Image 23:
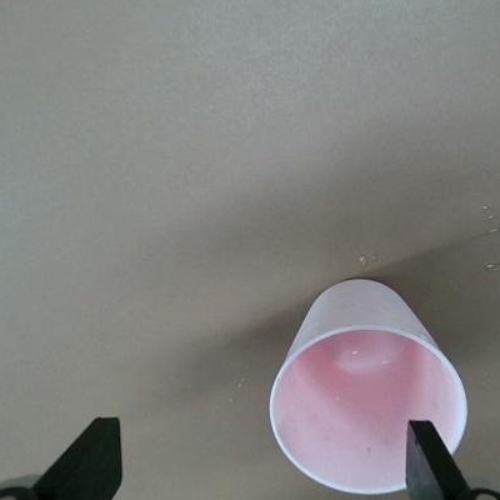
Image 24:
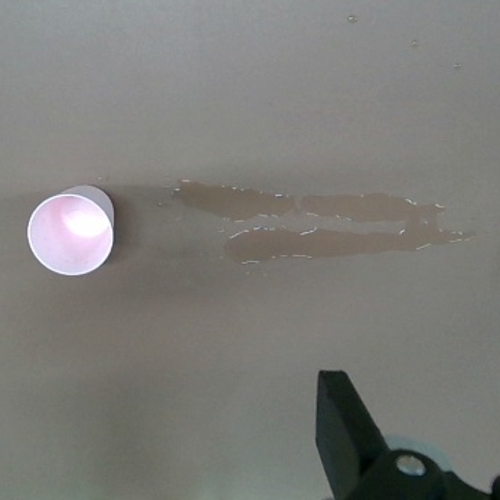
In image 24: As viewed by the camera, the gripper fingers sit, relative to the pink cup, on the right.
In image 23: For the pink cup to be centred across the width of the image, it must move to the left.
